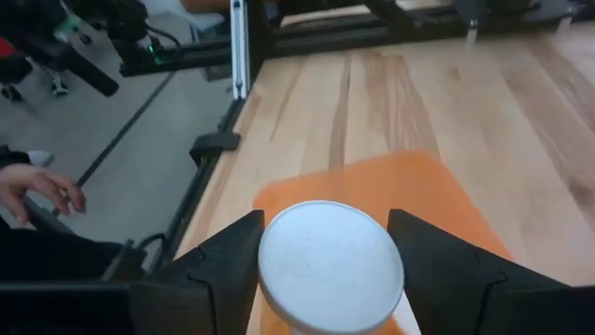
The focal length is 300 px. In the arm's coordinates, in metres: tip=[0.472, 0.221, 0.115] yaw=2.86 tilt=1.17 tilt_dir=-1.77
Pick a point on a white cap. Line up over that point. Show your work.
White cap: pixel (331, 244)
Spot straight below the gripper: (327, 219)
Offset right in the picture ≈ 0.001 m
Offset up in the picture ≈ -0.015 m
Picture right, in the arm's axes = (cos(yaw), sin(yaw)) = (cos(2.86), sin(2.86)) = (-0.961, 0.278)
Picture up, in the arm's axes = (-sin(yaw), cos(yaw)) = (-0.278, -0.961)
Move = offset right × picture right + offset up × picture up = 0.001 × (-0.961, 0.278) + (-0.015) × (-0.278, -0.961) = (0.003, 0.015) m
Goal = tip + move = (0.472, 0.221) + (0.003, 0.015) = (0.475, 0.236) m
Length of the move = √(0.003² + 0.015²) = 0.015 m
Lined up before moving (within 0.02 m)? 0.015 < 0.02, so yes
